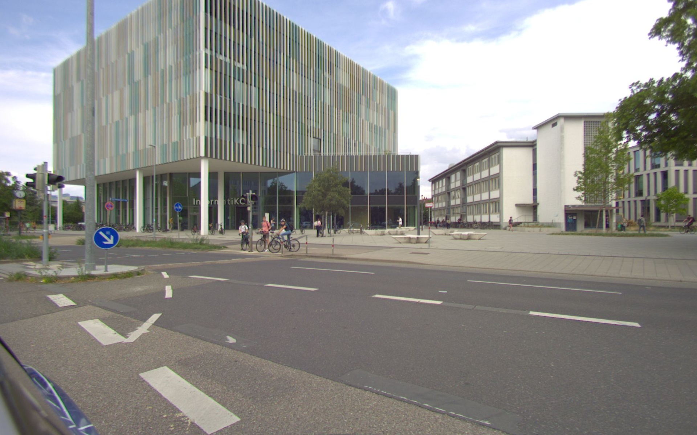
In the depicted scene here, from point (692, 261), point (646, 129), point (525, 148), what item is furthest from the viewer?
point (525, 148)

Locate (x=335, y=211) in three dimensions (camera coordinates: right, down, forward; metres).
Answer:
(-0.65, -0.44, 30.93)

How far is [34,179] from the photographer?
1215 cm

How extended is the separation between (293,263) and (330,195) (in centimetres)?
1551

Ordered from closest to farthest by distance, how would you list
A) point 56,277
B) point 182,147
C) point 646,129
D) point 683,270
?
point 56,277 → point 683,270 → point 646,129 → point 182,147

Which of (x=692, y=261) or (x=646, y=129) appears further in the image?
(x=646, y=129)

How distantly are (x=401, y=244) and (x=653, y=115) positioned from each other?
530 inches

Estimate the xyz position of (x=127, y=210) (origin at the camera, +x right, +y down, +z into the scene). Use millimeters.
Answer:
(-34210, -973, 57436)

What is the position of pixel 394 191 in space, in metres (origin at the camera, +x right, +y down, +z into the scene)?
(6.94, -3.24, 49.20)

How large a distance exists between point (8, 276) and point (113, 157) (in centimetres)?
4670

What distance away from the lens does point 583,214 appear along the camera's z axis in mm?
40539

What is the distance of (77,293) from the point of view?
24.8 feet

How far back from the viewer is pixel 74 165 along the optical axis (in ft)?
190

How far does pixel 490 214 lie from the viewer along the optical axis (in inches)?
2004

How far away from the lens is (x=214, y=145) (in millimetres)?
39301

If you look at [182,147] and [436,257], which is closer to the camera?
[436,257]

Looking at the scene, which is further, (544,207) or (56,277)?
(544,207)

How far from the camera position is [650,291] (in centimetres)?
773

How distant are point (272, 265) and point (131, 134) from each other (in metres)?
43.8

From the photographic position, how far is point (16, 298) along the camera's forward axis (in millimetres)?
7076

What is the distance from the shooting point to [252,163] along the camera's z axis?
43462 millimetres

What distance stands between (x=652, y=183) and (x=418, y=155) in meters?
36.2

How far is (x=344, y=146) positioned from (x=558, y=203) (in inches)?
1248
